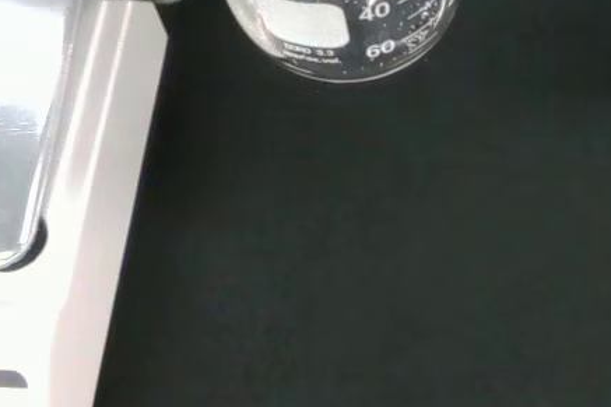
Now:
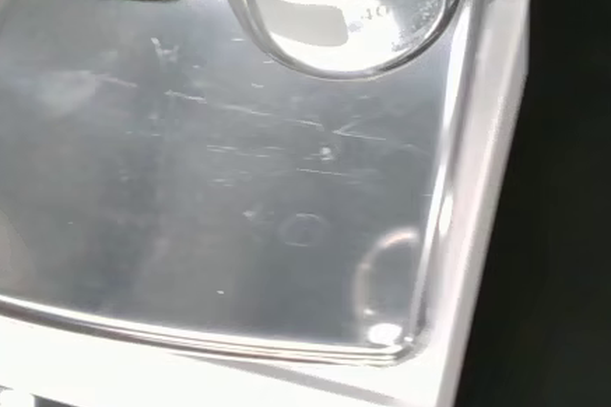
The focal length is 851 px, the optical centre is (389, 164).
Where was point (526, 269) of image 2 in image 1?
[170, 198]
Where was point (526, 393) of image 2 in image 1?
[172, 295]
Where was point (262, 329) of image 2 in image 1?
out of view
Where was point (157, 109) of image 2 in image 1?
out of view
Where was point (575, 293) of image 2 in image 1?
[211, 209]
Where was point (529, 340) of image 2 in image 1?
[174, 253]
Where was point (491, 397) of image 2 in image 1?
[143, 304]
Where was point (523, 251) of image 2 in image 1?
[167, 184]
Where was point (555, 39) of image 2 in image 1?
[189, 12]
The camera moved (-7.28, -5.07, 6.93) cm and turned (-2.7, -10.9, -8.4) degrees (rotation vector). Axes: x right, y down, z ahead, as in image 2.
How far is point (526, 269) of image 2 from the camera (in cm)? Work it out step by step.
Same point in image 1: (170, 198)
Lens distortion: small
With the camera's turn undone = (170, 198) rotated by (2.7, 10.9, 8.4) degrees = (336, 138)
Shift in x = 336 − 526 = -190 px
Pixels from centre = 336 − 389 = -53 px
Depth = (focal length × move right − pixels from centre × move ahead) / shift = (851 × (-7.28) − (-53) × 6.93) / (-190) = (-6195.28 − (-367.29)) / (-190) = -5827.99 / (-190) = 30.7 cm
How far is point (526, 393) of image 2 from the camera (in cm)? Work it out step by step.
Same point in image 1: (172, 295)
Lens distortion: small
With the camera's turn undone = (172, 295) rotated by (2.7, 10.9, 8.4) degrees = (325, 231)
Shift in x = 325 − 526 = -201 px
Pixels from centre = 325 − 389 = -64 px
Depth = (focal length × move right − pixels from centre × move ahead) / shift = (851 × (-7.28) − (-64) × 6.93) / (-201) = (-6195.28 − (-443.52)) / (-201) = -5751.76 / (-201) = 28.6 cm
